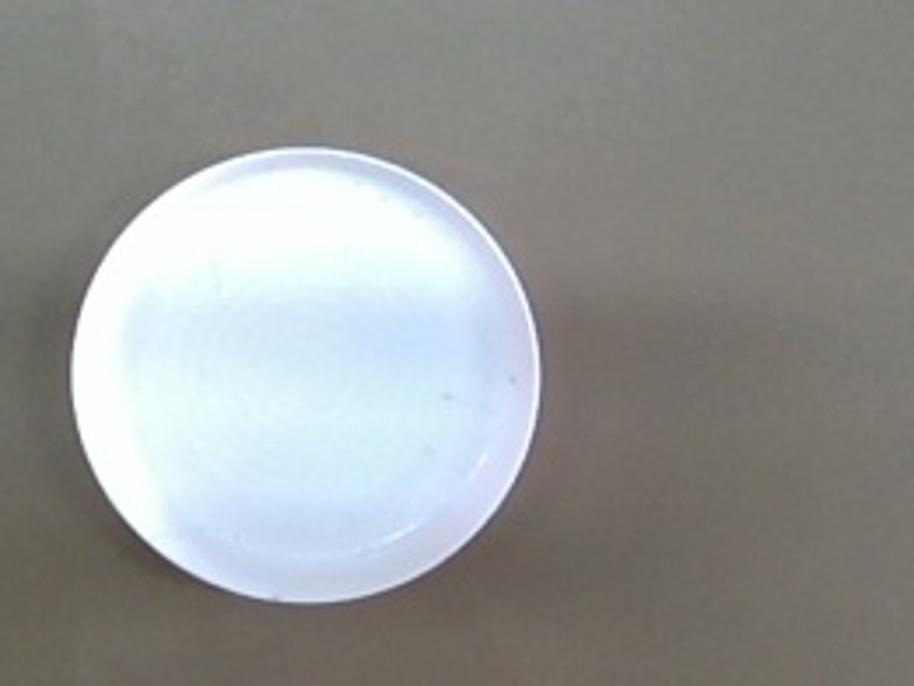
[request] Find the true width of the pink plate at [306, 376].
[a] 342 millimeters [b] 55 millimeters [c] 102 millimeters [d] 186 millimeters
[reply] d
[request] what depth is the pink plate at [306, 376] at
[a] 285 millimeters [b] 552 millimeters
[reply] b
